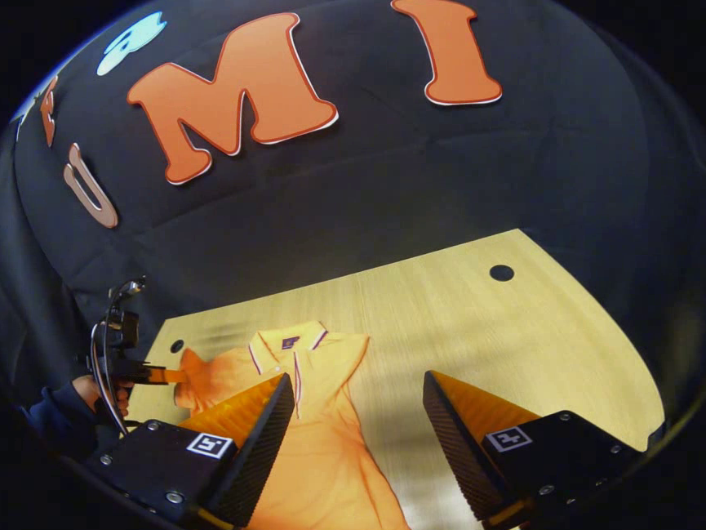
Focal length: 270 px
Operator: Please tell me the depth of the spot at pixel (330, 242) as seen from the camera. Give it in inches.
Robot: Roughly 21.9 in.
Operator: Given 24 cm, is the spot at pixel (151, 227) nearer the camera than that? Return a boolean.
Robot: False
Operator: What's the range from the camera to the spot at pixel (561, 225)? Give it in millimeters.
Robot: Roughly 549 mm.
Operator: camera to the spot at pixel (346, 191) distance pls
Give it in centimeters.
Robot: Roughly 47.3 cm.
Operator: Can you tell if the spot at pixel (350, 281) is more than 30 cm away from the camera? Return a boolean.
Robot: True
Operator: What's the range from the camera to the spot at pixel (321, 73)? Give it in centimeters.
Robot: Roughly 30.6 cm.
